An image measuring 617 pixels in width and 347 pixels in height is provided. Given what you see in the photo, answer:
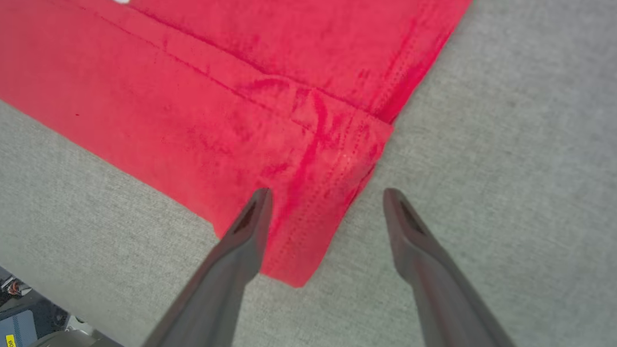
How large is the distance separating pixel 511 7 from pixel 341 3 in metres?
0.075

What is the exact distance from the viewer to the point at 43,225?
0.557ft

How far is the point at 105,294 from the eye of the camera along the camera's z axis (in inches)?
6.71

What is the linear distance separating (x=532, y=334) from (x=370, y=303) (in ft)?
0.264

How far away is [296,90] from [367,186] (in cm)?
5.4

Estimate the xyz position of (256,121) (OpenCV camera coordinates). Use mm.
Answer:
(-24, -24, 132)

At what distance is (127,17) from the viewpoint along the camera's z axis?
13.6 centimetres

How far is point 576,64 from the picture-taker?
0.113 meters

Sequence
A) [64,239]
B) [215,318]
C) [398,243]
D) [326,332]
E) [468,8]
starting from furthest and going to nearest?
[64,239] → [326,332] → [468,8] → [398,243] → [215,318]

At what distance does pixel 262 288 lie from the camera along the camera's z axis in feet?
0.473

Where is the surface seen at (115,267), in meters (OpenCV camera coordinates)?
(-0.111, 0.054, 0.163)

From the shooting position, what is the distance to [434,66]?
4.75 inches

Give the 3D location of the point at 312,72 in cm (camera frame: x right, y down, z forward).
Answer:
(0.2, -4.6, 12.6)

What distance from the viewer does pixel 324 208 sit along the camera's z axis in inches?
5.09

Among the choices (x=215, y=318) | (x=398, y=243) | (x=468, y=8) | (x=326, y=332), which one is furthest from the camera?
(x=326, y=332)

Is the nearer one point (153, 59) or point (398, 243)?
point (398, 243)

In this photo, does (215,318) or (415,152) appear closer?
(215,318)

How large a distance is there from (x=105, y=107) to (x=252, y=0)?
0.091 meters

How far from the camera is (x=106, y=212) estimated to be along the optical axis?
6.19 inches

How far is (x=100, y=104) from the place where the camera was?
14.5 cm

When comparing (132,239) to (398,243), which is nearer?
(398,243)

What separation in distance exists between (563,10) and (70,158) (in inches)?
10.05

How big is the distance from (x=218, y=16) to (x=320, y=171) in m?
0.085
